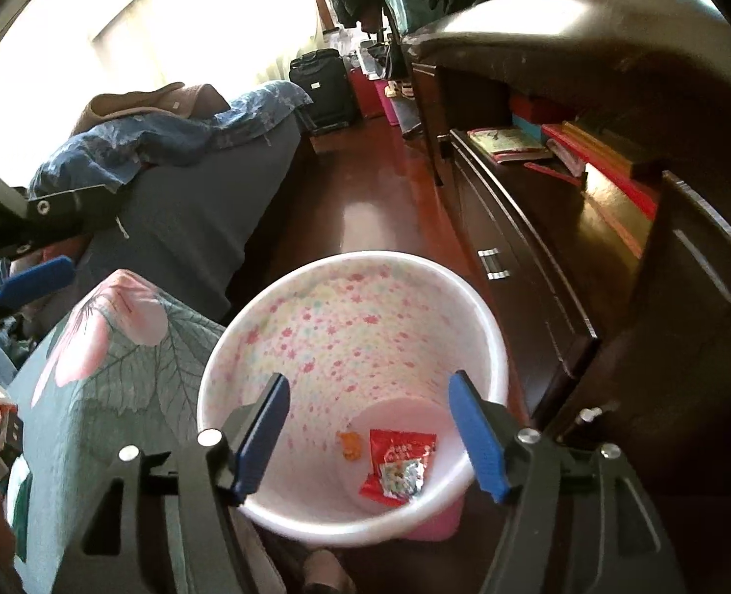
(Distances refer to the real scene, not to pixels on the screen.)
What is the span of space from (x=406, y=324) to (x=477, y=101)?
0.568 metres

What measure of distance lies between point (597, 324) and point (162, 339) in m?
0.421

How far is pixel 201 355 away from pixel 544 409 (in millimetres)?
445

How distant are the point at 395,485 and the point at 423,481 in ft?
0.117

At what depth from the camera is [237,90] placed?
219.4 cm

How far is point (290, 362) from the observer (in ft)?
0.975

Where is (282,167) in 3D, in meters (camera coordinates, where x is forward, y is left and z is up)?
(1.285, 0.390, 0.609)

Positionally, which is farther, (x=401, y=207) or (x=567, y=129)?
(x=401, y=207)

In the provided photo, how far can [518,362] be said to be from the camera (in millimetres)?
463

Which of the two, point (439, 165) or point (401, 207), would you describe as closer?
point (439, 165)

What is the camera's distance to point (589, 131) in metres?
0.221

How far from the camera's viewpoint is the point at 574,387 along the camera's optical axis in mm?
250

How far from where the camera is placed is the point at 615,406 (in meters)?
0.166

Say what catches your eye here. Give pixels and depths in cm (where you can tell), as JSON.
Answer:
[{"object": "red snack bag", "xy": [400, 464], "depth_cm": 33.9}, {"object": "pink flower", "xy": [87, 348]}]

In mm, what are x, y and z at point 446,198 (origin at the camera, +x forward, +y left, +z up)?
(993, -285, 347)

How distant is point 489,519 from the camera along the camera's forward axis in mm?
376

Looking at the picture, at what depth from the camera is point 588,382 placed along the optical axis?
215 millimetres

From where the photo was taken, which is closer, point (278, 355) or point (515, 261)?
point (278, 355)
